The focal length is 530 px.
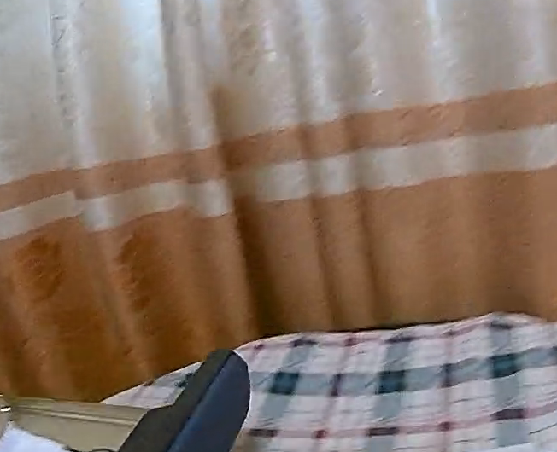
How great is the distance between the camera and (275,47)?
0.462 metres

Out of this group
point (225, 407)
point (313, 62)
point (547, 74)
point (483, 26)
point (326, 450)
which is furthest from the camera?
point (313, 62)

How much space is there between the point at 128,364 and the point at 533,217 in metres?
0.459

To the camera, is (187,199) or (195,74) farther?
(187,199)

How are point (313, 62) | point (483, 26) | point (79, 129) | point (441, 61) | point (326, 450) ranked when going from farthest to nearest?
point (79, 129), point (313, 62), point (441, 61), point (483, 26), point (326, 450)

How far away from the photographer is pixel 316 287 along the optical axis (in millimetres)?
508

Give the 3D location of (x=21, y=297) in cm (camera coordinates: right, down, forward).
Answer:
(-34.7, 9.2, 63.5)

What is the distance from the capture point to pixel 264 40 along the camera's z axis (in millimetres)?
463

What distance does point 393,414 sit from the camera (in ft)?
1.073

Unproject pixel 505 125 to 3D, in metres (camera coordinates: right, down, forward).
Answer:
(0.178, -0.081, 0.385)

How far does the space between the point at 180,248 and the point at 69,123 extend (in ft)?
0.629

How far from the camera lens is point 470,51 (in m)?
0.394

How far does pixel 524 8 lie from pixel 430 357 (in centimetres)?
27.8

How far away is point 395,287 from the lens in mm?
465

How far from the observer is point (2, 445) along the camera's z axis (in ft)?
1.057

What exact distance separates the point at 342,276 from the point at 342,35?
22.1cm

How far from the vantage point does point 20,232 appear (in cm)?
62.9

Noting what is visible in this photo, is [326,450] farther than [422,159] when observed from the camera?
No

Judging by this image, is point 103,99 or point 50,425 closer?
point 50,425

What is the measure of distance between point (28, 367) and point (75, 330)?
0.095m

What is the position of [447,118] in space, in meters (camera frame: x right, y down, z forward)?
(0.140, -0.092, 0.420)

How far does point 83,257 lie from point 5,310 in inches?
6.86

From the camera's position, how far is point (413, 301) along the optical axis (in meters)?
0.461
